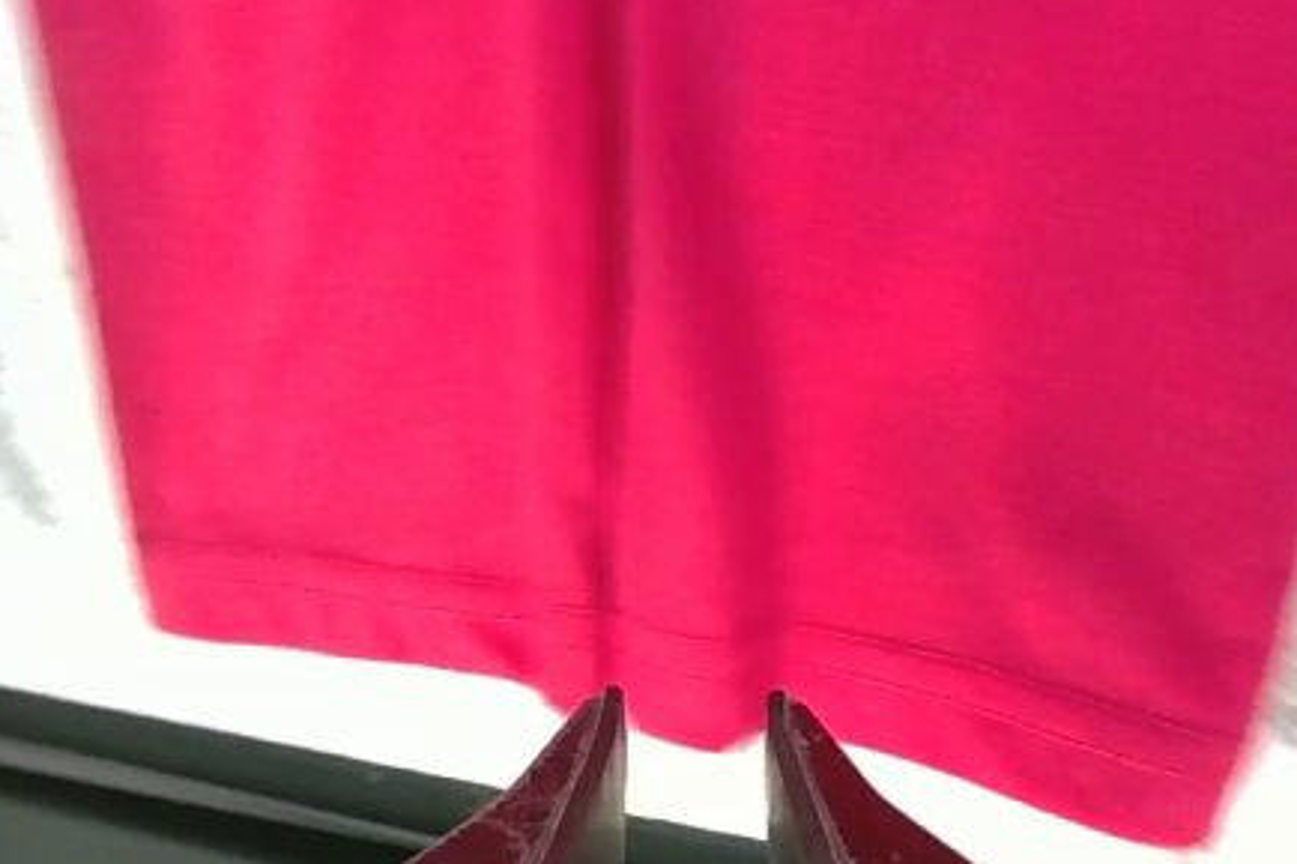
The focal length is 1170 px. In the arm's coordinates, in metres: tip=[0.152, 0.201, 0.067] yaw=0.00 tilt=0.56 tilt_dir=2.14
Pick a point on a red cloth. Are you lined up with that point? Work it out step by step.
Red cloth: at (721, 276)
Where the gripper would land: (794, 570)
Offset right in the image ≈ -0.012 m
Offset up in the image ≈ 0.048 m
Image right, in the arm's axes = (cos(yaw), sin(yaw)) = (cos(0.00), sin(0.00)) = (1.000, 0.000)
Image up, in the arm's axes = (-sin(yaw), cos(yaw)) = (0.000, 1.000)
Move = offset right × image right + offset up × image up = -0.012 × (1.000, 0.000) + 0.048 × (0.000, 1.000) = (-0.012, 0.048) m
Target = tip + move = (0.152, 0.201) + (-0.012, 0.048) = (0.140, 0.249) m
Distance to move = √((-0.012)² + 0.048²) = 0.049 m
Lined up (within 0.02 m)? 0.049 ≥ 0.02, so no
